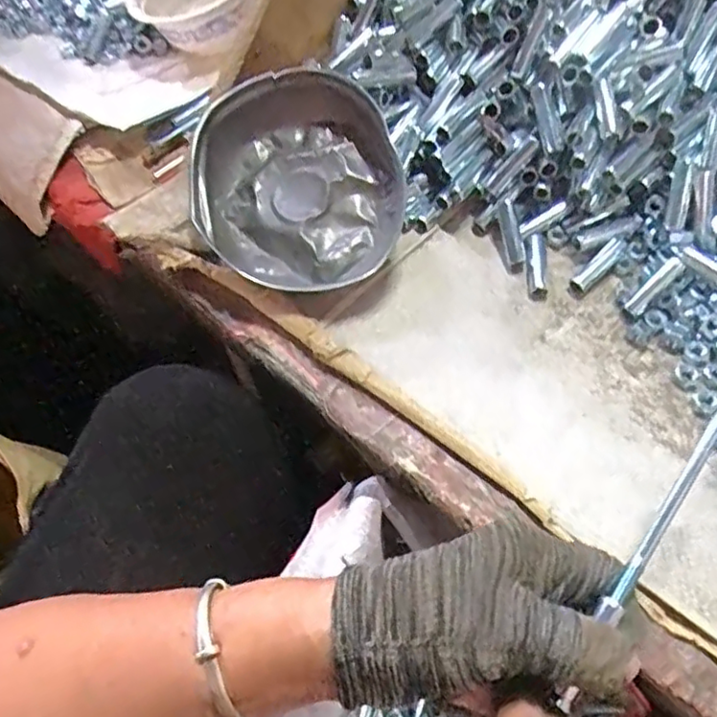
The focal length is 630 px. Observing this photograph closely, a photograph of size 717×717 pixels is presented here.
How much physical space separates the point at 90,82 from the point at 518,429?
0.468 m

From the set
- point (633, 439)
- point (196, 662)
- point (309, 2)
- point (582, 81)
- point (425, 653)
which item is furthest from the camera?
point (309, 2)

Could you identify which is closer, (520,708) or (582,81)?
(520,708)

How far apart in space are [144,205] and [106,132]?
0.080 metres

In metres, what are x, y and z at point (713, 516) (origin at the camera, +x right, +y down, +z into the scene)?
(0.185, 0.082, 0.328)

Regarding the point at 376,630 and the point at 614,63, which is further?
the point at 614,63

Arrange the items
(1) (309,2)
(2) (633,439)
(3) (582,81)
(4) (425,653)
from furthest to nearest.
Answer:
1. (1) (309,2)
2. (3) (582,81)
3. (2) (633,439)
4. (4) (425,653)

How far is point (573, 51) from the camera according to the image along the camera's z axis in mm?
390

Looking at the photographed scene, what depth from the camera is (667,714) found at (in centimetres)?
29.8

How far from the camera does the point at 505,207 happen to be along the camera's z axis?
414mm

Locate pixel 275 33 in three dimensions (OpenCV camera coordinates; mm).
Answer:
(-55, -218, 422)

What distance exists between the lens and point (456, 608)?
9.38 inches

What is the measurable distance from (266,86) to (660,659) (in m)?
0.394

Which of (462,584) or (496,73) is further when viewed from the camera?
(496,73)

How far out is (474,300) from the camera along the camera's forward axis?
1.319 ft

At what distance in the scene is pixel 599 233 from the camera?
0.406 m

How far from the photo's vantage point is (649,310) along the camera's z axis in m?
0.384

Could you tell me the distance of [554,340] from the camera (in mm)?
388

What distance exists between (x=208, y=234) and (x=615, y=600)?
0.989 feet

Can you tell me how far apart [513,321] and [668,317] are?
0.092 metres

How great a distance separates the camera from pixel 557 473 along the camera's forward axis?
33.7 cm

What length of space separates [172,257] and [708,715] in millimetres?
377

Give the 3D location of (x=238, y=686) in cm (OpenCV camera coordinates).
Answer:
(-5.0, 13.7, 26.3)
